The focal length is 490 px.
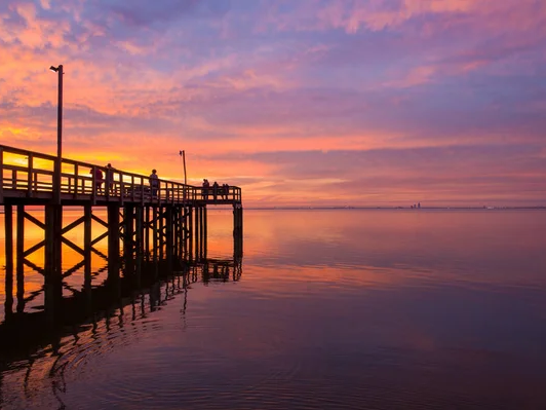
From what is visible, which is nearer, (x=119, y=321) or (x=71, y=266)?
(x=119, y=321)

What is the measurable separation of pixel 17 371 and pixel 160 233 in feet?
78.6

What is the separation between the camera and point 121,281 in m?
19.6

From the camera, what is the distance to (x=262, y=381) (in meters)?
8.44

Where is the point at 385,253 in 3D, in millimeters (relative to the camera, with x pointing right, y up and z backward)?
(7280, -3132, -32269)

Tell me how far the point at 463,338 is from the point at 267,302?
6084 millimetres

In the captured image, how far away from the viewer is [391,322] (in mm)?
13192

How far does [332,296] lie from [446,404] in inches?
352

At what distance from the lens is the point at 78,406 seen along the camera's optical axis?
7.22 m

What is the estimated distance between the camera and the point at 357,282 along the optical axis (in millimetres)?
20146

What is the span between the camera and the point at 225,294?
16920 mm

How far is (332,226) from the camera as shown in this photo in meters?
74.8

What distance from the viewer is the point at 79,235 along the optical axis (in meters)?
47.6

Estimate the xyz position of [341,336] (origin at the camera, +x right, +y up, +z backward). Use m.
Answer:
(1.58, -3.05, -11.54)

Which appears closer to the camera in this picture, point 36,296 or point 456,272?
point 36,296

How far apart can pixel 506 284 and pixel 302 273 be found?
27.4ft

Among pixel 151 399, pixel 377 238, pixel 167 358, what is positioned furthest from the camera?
pixel 377 238

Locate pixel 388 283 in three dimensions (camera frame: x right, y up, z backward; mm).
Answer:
(4632, -3135, -19986)

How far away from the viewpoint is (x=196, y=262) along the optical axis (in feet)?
89.0

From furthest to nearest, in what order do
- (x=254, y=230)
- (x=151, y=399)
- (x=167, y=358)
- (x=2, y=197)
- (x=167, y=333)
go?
1. (x=254, y=230)
2. (x=2, y=197)
3. (x=167, y=333)
4. (x=167, y=358)
5. (x=151, y=399)

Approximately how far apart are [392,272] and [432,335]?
1136 cm

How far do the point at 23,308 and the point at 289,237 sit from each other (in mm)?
34547

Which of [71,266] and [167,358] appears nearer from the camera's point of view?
[167,358]
